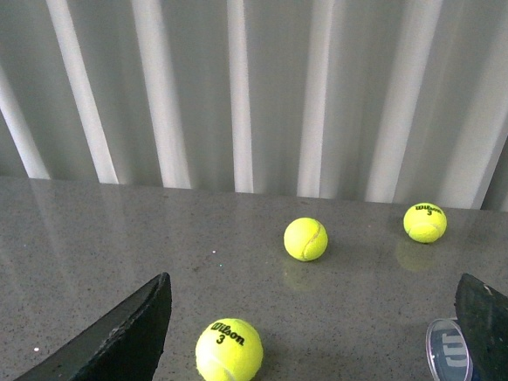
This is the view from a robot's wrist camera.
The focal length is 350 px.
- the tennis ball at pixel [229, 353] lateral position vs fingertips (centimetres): 5.5 to the left
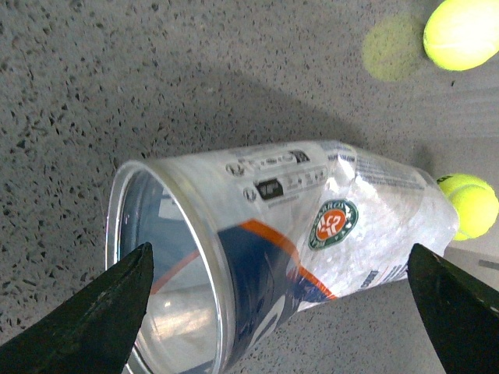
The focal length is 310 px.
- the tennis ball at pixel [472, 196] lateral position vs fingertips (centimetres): 20.0 to the right
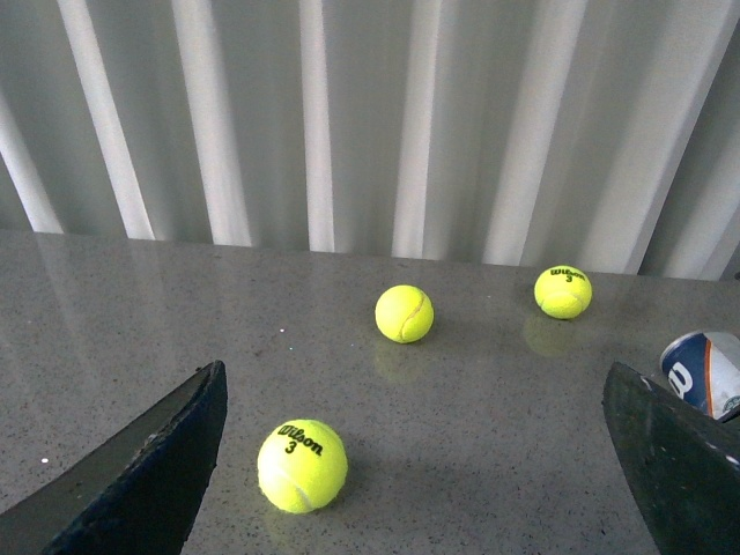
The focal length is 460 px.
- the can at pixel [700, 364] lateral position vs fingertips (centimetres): 30.1 to the right
